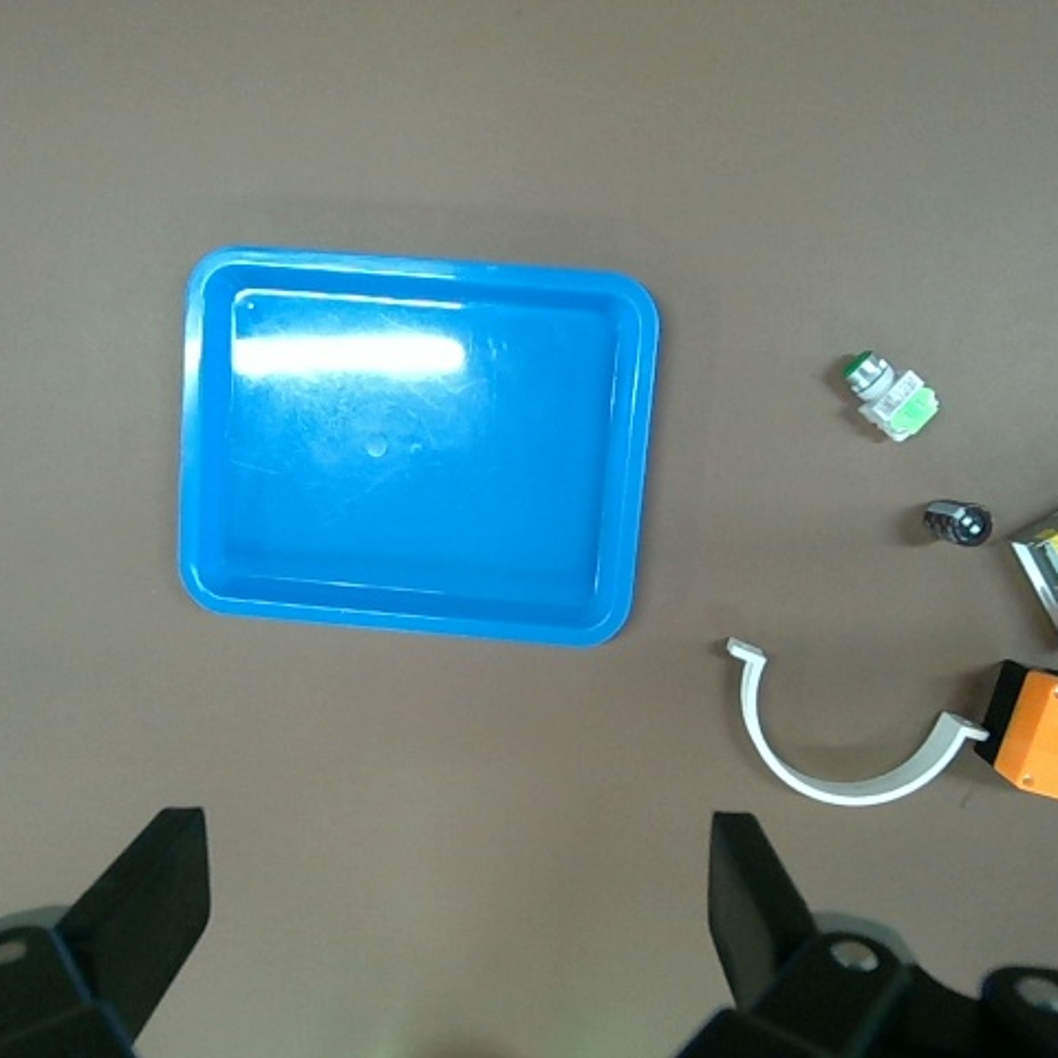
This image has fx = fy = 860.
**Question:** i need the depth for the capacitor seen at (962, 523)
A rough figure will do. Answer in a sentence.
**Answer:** That's 0.58 metres.

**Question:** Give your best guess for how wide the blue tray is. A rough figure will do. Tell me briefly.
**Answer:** Around 0.33 metres, I'd say.

